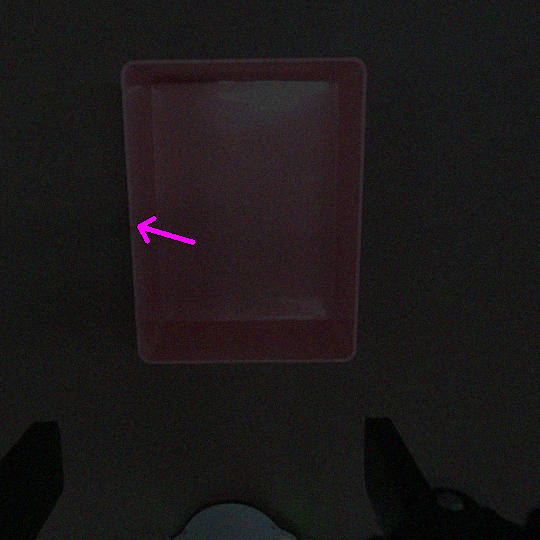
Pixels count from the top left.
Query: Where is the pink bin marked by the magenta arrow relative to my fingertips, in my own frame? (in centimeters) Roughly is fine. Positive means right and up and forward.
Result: [-10, 3, 41]
